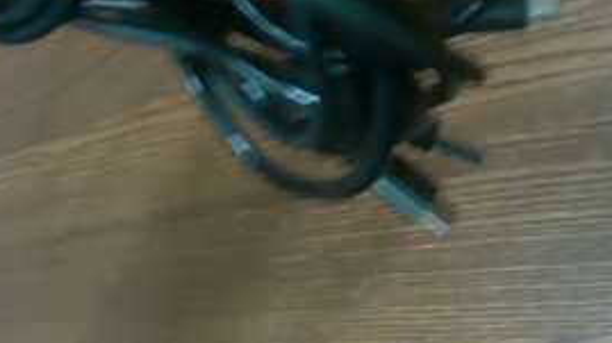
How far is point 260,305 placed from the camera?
0.420 metres

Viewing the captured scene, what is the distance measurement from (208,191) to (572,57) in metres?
0.235

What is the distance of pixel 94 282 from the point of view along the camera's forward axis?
1.719 feet

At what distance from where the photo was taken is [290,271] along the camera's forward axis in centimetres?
40.9

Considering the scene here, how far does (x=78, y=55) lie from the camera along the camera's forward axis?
1.908 ft

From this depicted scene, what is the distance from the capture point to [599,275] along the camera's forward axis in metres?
0.295

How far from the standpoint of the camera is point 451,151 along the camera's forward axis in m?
0.354

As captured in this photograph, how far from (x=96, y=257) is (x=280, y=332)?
0.591 ft

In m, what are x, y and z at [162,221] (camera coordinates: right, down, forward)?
(-0.089, 0.033, 0.487)

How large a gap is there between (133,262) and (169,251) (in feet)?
0.120

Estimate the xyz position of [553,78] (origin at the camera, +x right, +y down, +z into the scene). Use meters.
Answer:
(0.112, -0.042, 0.326)

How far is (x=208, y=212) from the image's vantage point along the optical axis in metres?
0.461

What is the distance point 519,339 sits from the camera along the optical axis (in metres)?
0.313

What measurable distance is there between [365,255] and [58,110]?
1.020ft

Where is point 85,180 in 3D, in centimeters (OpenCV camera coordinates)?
(-15.3, 0.8, 55.1)

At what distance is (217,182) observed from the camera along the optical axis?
459mm
